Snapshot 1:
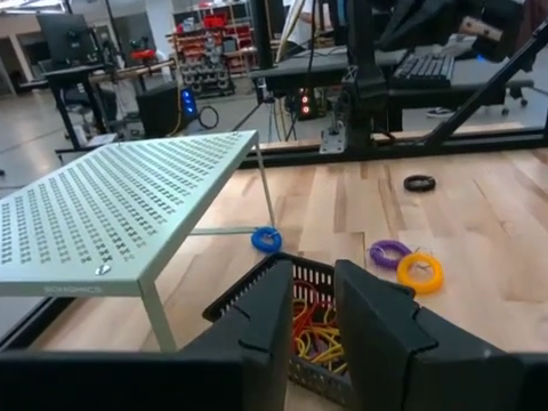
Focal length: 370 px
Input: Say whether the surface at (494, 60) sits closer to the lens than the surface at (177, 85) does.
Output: Yes.
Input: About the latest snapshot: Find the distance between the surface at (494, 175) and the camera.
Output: 2.0 feet.
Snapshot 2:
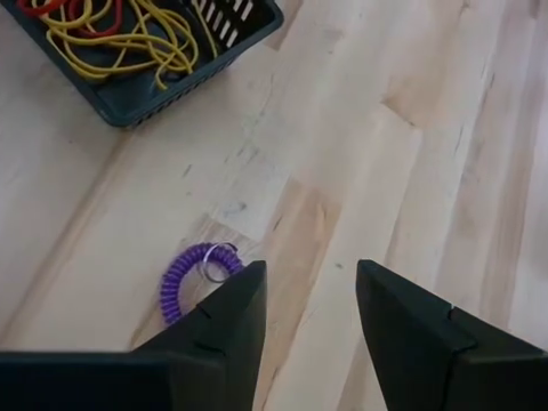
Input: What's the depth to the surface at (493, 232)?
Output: 1.0 feet.
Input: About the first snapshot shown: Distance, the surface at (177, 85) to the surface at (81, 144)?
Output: 4.5 feet.
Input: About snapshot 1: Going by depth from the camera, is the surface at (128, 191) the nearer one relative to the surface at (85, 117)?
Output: Yes.
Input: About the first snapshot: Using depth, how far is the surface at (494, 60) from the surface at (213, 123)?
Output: 14.6 feet.
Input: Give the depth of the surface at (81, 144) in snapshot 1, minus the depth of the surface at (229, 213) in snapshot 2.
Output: 14.0 feet.
